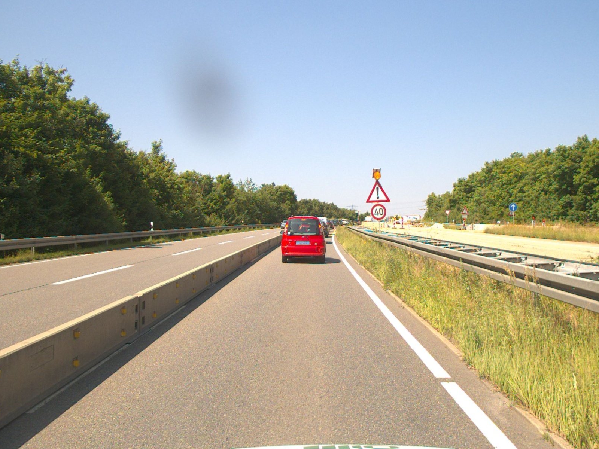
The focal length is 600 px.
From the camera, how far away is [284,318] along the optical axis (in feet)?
31.5

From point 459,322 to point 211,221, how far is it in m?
64.1

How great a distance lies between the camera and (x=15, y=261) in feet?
69.5

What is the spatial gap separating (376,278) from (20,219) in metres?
16.9

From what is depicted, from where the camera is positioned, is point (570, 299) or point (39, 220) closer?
point (570, 299)

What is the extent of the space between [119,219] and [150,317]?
100ft

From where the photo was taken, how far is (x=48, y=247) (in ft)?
88.2

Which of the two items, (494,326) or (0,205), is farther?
(0,205)

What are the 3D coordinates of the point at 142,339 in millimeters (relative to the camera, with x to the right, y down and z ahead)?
(-2024, 1406, 7865)

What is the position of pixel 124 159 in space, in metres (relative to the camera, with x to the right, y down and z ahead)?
(-12.89, -4.56, 44.92)

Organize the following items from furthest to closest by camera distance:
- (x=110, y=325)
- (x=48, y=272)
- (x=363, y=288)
(x=48, y=272) > (x=363, y=288) > (x=110, y=325)

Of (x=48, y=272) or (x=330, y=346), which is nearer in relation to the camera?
(x=330, y=346)

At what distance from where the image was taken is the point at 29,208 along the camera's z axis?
25385 mm

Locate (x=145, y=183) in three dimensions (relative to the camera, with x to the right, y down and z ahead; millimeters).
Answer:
(-11812, -3026, 46640)

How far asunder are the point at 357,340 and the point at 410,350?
80 cm

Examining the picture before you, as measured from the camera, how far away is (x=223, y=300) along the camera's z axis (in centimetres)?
1178

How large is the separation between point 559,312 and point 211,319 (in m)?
5.11

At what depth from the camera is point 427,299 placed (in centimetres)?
989

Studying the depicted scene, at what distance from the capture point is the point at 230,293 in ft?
42.2

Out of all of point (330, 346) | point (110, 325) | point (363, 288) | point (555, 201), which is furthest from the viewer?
point (555, 201)

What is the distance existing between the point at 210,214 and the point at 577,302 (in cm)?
7465

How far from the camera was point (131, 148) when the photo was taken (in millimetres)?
47205

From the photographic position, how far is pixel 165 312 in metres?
9.28
